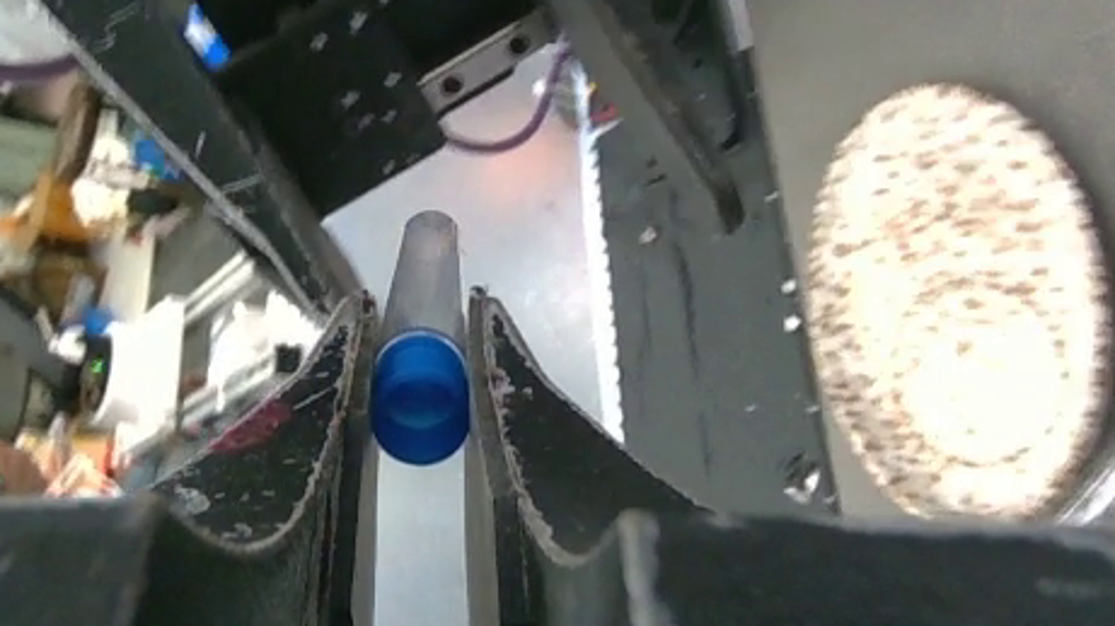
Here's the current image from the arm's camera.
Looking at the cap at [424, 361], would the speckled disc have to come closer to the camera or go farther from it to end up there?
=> closer
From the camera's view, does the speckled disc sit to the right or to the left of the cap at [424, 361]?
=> right
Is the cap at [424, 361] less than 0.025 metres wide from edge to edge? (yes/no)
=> yes
